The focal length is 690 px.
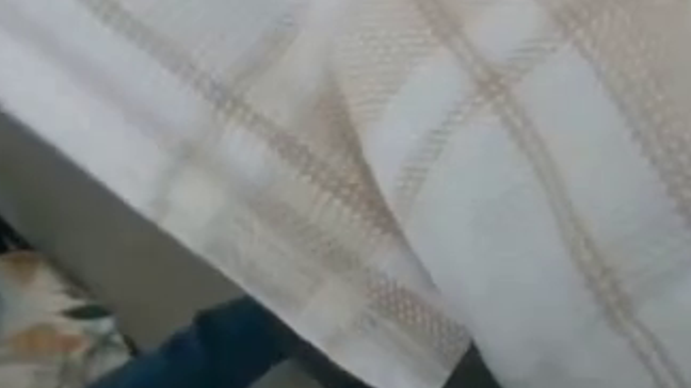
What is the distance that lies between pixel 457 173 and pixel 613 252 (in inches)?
1.15

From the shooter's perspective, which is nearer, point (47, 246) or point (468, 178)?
point (468, 178)

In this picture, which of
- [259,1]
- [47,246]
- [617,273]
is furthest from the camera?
[47,246]

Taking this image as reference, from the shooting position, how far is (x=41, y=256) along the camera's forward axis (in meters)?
2.313

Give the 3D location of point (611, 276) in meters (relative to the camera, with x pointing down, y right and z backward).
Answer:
(0.011, 0.036, -0.088)

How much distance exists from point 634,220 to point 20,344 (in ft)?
7.735

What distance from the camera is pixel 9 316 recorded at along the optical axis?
2.226 meters

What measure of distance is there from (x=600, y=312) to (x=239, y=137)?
3.46 inches

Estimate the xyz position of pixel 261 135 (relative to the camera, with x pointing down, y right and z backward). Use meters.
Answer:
(-0.012, -0.016, -0.148)

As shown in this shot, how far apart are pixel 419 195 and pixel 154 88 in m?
0.075

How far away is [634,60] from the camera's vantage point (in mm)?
100

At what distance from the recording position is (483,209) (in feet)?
0.342

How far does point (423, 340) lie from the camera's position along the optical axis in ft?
0.404

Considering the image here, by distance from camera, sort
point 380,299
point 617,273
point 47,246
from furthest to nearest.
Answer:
point 47,246
point 380,299
point 617,273

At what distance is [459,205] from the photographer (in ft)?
0.351

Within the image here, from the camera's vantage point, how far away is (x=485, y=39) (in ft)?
0.378

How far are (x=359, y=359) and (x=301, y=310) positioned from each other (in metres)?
0.015

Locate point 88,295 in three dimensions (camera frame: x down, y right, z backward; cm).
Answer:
(31.5, -77.1, -225.6)

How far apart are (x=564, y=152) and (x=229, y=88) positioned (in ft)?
0.264

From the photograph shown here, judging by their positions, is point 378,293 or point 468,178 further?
point 378,293

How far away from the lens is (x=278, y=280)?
0.458ft

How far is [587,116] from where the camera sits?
0.324 ft

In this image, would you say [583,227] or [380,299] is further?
[380,299]
